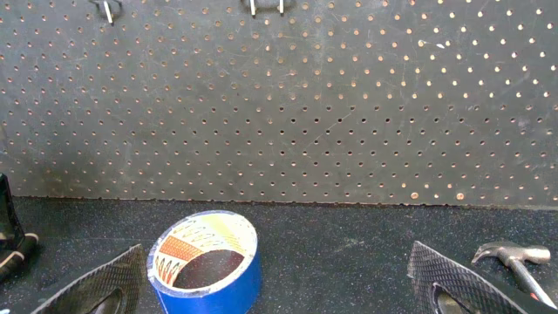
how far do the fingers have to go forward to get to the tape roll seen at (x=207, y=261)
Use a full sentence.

The axial distance from the jaws to the tape roll seen at (x=207, y=261) is 13 cm.

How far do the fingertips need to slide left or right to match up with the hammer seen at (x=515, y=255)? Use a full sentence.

For the fingers to line up with the hammer seen at (x=515, y=255), the hand should shift 22 cm right.

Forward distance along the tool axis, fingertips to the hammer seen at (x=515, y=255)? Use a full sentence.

The axial distance from the jaws to the hammer seen at (x=515, y=255) is 12 cm.

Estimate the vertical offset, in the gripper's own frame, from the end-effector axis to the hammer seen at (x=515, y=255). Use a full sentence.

The gripper's vertical error to the hammer seen at (x=515, y=255), expressed in its own frame, is 13 cm down.

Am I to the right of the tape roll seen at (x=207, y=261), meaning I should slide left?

yes

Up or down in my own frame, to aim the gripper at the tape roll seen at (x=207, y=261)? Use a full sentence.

In the tool frame, pointing straight at the tape roll seen at (x=207, y=261) requires the gripper to move down.

